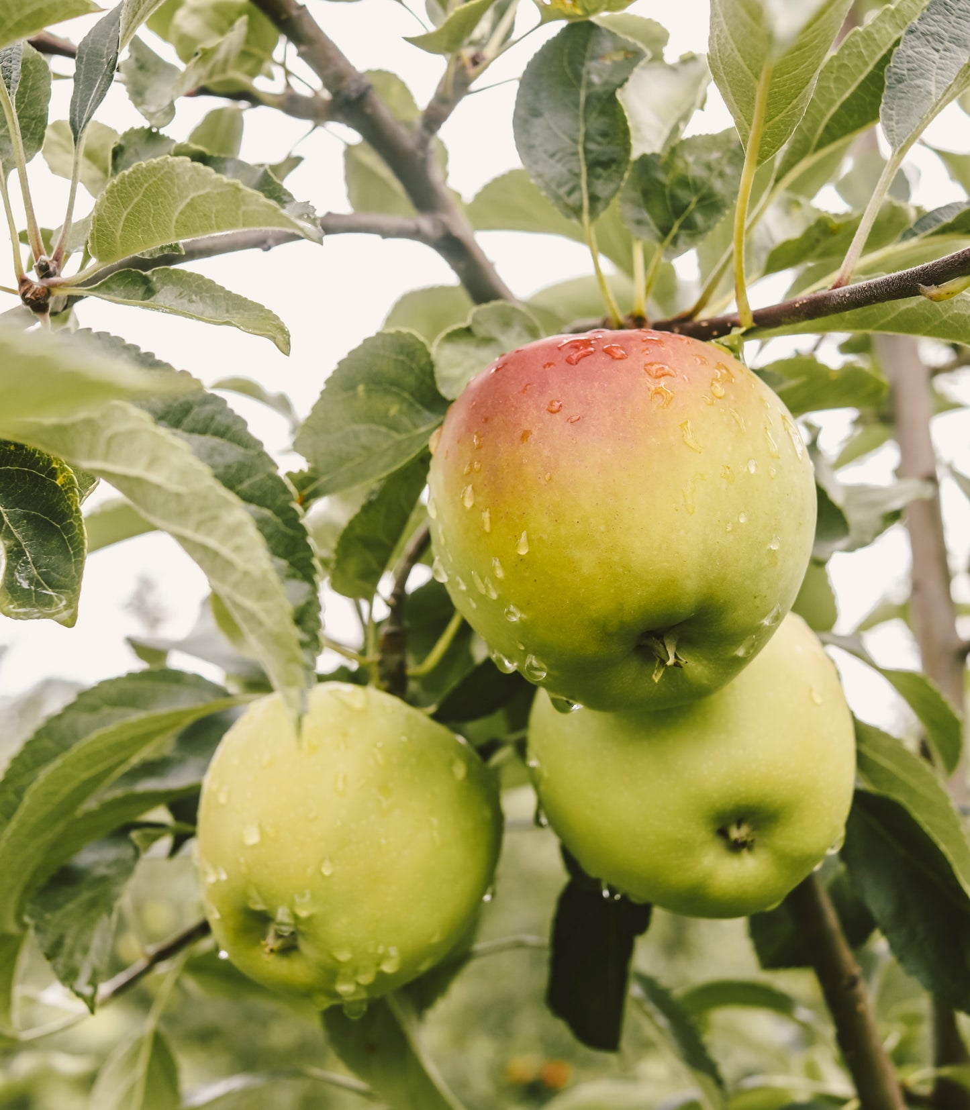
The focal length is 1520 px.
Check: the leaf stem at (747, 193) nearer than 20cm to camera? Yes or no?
No.
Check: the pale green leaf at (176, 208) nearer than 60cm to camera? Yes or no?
Yes.
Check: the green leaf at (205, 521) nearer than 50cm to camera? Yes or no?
Yes.
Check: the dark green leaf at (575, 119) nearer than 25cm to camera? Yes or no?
No.
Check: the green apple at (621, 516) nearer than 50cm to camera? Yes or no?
Yes.
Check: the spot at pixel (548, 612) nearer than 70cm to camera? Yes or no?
Yes.
